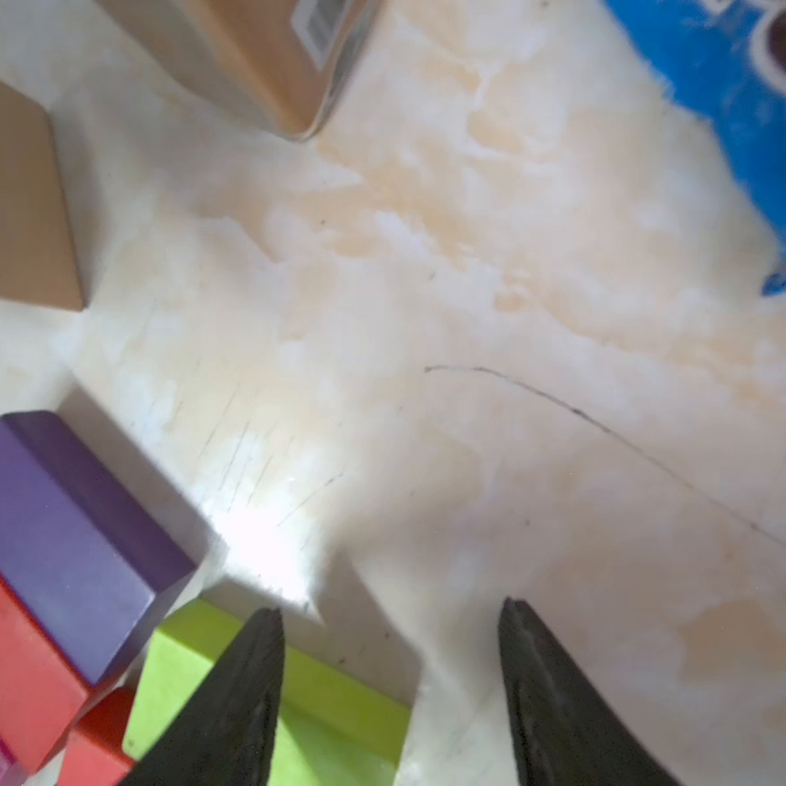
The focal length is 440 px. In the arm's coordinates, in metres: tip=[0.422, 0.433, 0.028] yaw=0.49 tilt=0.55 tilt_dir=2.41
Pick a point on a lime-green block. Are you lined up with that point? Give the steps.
Lime-green block: pixel (341, 707)
Going straight down, the gripper lands at: (405, 596)
Gap right in the image ≈ -0.012 m
Gap up in the image ≈ -0.021 m
Image right, in the arm's axes = (cos(yaw), sin(yaw)) = (cos(0.49), sin(0.49)) = (0.882, 0.471)
Image up, in the arm's axes = (-sin(yaw), cos(yaw)) = (-0.471, 0.882)
Move = gap right × image right + gap up × image up = -0.012 × (0.882, 0.471) + (-0.021) × (-0.471, 0.882) = (-0.001, -0.024) m
Goal = tip + move = (0.422, 0.433) + (-0.001, -0.024) = (0.421, 0.409) m
Length of the move = √((-0.001)² + (-0.024)²) = 0.024 m
Lined up (within 0.02 m)? 0.024 ≥ 0.02, so no
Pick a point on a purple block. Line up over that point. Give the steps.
Purple block: pixel (62, 538)
Going straight down, the gripper lands at: (405, 596)
Gap right in the image ≈ -0.085 m
Gap up in the image ≈ 0.013 m
Image right, in the arm's axes = (cos(yaw), sin(yaw)) = (cos(0.49), sin(0.49)) = (0.882, 0.471)
Image up, in the arm's axes = (-sin(yaw), cos(yaw)) = (-0.471, 0.882)
Move = gap right × image right + gap up × image up = -0.085 × (0.882, 0.471) + 0.013 × (-0.471, 0.882) = (-0.081, -0.029) m
Goal = tip + move = (0.422, 0.433) + (-0.081, -0.029) = (0.341, 0.404) m
Length of the move = √((-0.081)² + (-0.029)²) = 0.086 m
Already lined up (within 0.02 m)? 0.086 ≥ 0.02, so no
